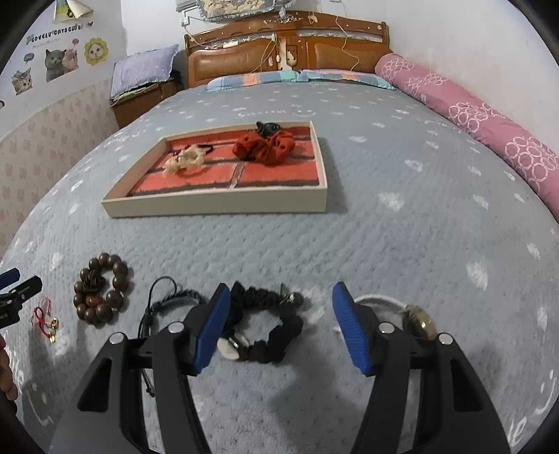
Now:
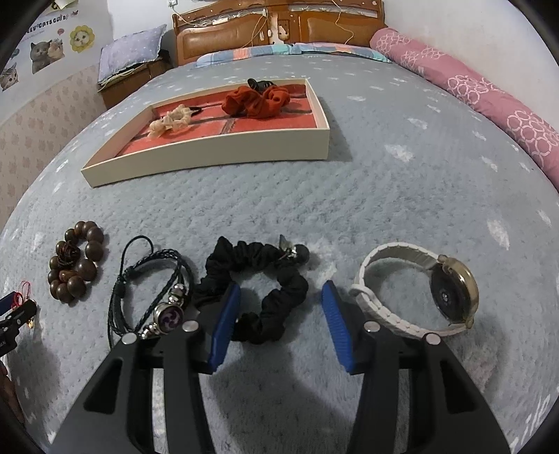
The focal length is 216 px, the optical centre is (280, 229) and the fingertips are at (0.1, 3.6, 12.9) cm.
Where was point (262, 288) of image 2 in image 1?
[266, 324]
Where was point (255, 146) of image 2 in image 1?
[263, 200]
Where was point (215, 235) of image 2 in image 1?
[228, 280]
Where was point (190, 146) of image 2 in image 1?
[205, 197]
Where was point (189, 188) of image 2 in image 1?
[205, 234]
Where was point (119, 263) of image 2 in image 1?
[146, 297]
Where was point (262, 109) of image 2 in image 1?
[269, 156]
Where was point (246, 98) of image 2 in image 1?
[255, 145]
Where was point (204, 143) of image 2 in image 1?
[217, 195]
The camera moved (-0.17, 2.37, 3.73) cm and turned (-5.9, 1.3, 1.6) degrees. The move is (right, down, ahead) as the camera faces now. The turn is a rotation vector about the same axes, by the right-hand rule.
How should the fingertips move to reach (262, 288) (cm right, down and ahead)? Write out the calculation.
Same point in image 1: (266, 324)
Lens distortion: too large to triangulate
Depth by eye: about 12.7 cm
Right of the camera = (x - centre x) * depth / focal length = (262 - 280) * 12.7 / 216 = -1.1 cm
Down from the camera = (y - centre y) * depth / focal length = (288 - 229) * 12.7 / 216 = 3.5 cm
From the fingertips = (right, down, depth) - fingertips = (-1.1, 3.5, 12.7) - (0.1, 3.6, 12.9) = (-1.2, -0.1, -0.2) cm
Is that point where the fingertips would close? yes
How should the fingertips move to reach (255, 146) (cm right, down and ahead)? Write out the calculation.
Same point in image 1: (263, 200)
Lens distortion: too large to triangulate
Depth by eye: about 19.3 cm
Right of the camera: about -2.3 cm
Down from the camera: about -7.9 cm
From the fingertips = (right, down, depth) - fingertips = (-2.3, -7.9, 19.3) - (0.1, 3.6, 12.9) = (-2.4, -11.5, 6.4) cm
Is that point where the fingertips would close? no
